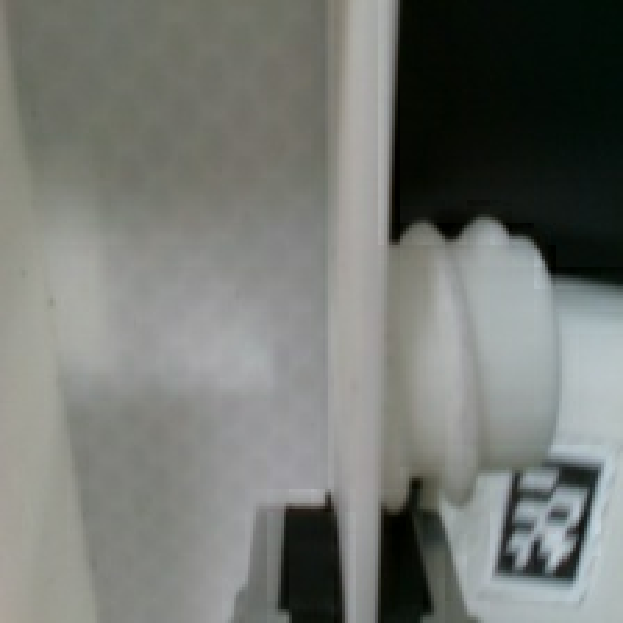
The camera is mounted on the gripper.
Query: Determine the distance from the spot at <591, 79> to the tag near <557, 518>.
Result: 5.3 centimeters
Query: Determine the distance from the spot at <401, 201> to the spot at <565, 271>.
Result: 3.8 centimeters
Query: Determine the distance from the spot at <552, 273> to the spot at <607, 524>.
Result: 3.4 centimeters
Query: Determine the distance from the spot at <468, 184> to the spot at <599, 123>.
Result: 2.7 centimeters
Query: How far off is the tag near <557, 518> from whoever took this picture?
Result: 9.8 centimeters
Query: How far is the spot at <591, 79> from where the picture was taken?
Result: 8.9 centimeters
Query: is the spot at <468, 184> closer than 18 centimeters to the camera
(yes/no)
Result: Yes
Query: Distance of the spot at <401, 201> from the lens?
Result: 9.3 centimeters
